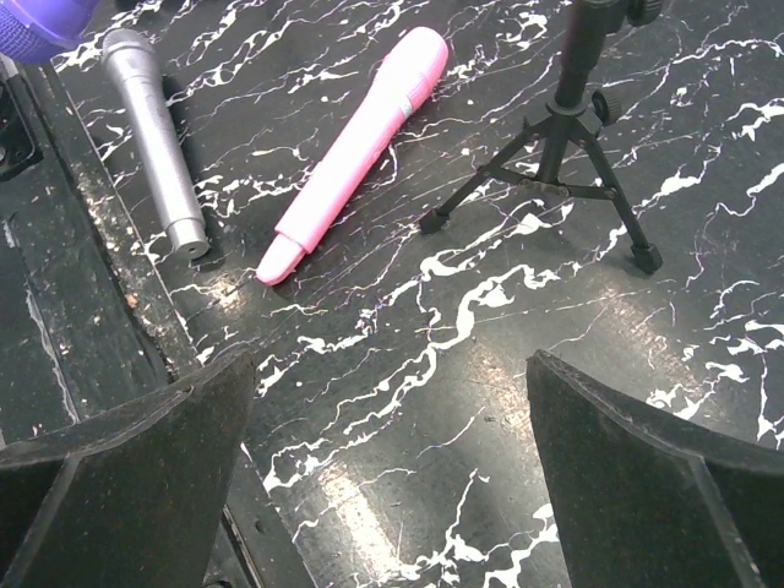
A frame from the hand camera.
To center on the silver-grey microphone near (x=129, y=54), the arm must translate left.
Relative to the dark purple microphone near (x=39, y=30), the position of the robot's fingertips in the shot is lower.
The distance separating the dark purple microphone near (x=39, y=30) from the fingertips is 27.3 cm.
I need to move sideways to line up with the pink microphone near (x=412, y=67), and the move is 1.6 cm right.
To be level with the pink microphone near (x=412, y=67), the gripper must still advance 29.1 cm.
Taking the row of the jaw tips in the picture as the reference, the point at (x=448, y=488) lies below it.
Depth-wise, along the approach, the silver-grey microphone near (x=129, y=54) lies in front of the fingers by 35.6 cm.
